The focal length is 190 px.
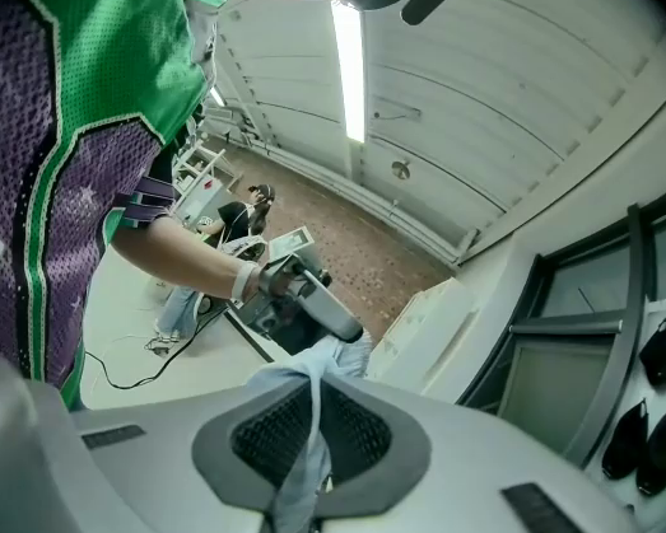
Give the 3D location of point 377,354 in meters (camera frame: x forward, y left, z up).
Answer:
(2.131, -0.538, -1.031)

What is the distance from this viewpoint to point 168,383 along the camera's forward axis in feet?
3.28

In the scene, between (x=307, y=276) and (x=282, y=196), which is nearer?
(x=307, y=276)

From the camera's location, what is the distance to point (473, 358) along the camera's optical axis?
1150mm

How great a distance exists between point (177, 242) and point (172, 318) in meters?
1.66

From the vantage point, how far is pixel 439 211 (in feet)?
7.52

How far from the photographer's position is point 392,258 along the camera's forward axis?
2.61 meters

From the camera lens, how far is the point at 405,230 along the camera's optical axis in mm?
2503

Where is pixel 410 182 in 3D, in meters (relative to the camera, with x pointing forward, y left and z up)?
(2.249, -0.966, 1.045)

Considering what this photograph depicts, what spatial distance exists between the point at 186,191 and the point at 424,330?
3841 millimetres

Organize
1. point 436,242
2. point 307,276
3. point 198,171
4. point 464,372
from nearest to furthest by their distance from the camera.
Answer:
1. point 307,276
2. point 464,372
3. point 436,242
4. point 198,171

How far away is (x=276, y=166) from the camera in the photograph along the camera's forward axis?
338.6 cm

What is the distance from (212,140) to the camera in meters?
4.01

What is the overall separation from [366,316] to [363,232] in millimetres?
1187

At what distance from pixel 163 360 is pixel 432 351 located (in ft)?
6.86

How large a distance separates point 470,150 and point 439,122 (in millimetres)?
353

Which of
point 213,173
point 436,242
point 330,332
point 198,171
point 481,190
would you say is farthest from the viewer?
point 213,173

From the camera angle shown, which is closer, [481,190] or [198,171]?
[481,190]

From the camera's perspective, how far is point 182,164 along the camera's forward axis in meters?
2.91

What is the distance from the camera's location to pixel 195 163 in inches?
123.53

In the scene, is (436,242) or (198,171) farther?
(198,171)

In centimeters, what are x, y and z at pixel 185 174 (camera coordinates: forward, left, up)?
(291.8, 275.1, 179.5)

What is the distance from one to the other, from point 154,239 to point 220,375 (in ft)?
6.13
